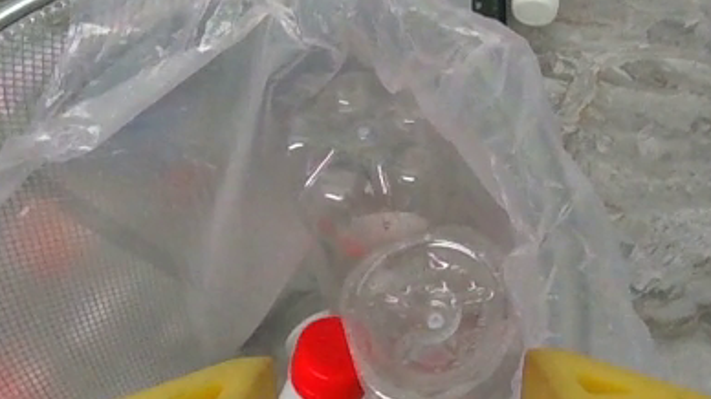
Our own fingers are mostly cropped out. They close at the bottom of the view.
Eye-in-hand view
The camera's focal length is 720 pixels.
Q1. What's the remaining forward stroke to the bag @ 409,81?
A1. It's 118 millimetres.

